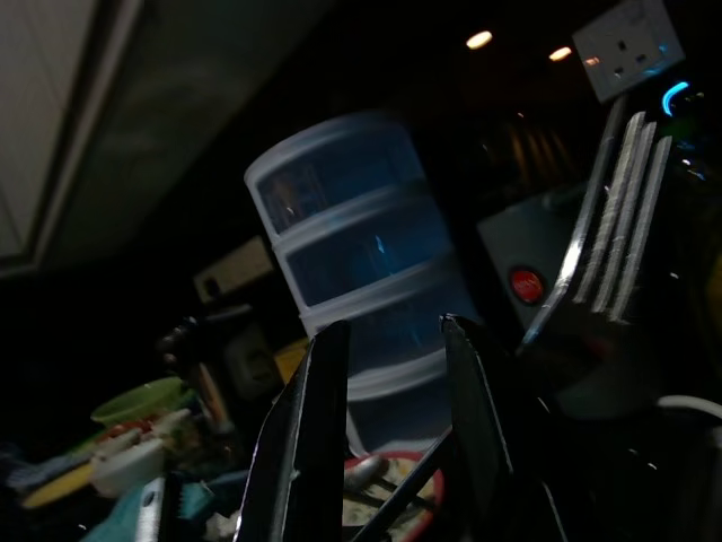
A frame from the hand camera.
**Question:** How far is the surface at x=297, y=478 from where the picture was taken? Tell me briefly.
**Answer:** Close to 6.5 cm.

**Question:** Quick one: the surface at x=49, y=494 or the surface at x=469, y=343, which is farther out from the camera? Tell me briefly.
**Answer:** The surface at x=49, y=494 lies farther out.

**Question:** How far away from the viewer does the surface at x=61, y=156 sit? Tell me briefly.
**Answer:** It's roughly 78.5 cm from the lens.

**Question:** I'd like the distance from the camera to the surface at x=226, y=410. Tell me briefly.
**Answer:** Looks like 81.7 cm.

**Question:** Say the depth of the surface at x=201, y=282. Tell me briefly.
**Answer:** That's 124.3 cm.

